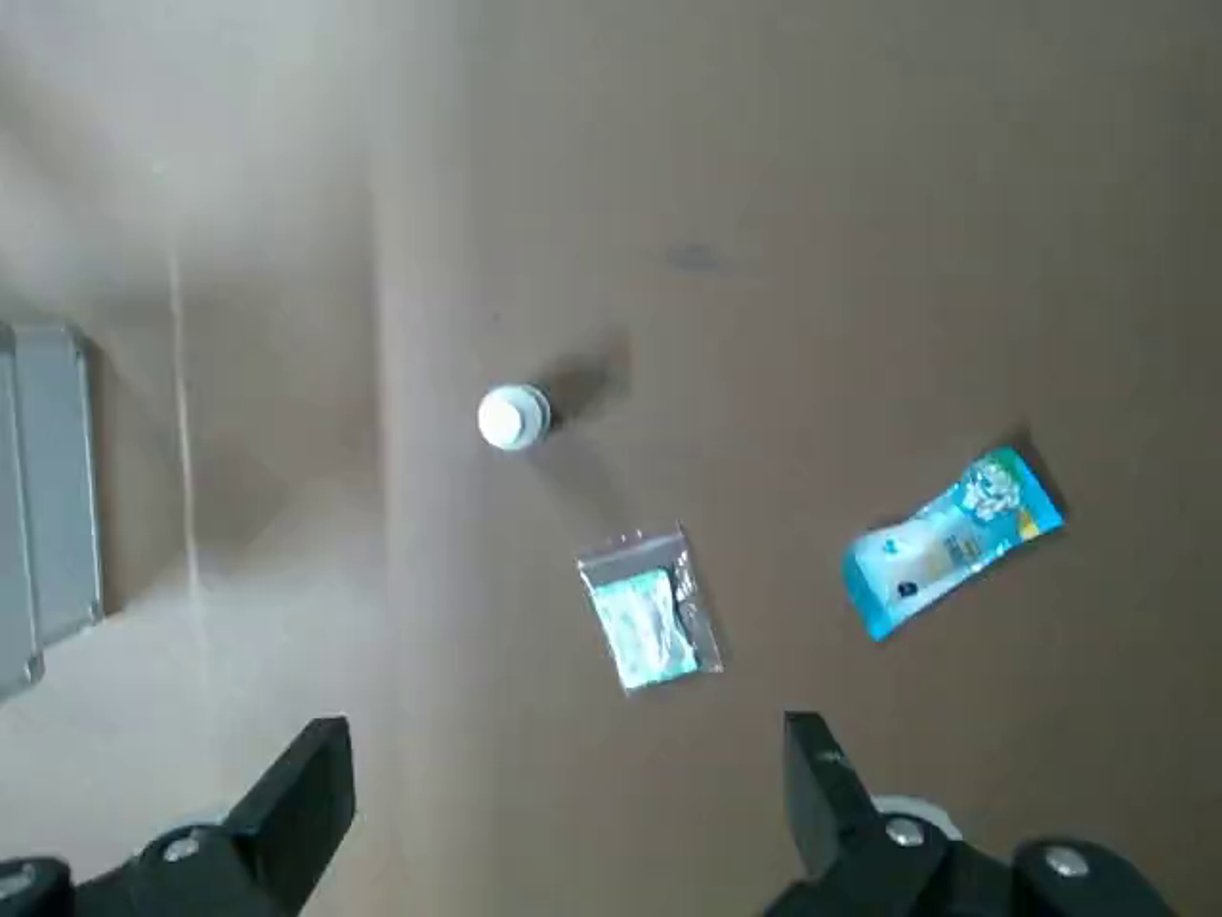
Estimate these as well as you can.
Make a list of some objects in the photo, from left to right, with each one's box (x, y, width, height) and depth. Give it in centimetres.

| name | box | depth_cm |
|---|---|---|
| white bottle | [477, 384, 75, 67] | 49.8 |
| clear plastic packet | [577, 525, 145, 168] | 60.4 |
| blue snack packet | [842, 447, 222, 193] | 58.9 |

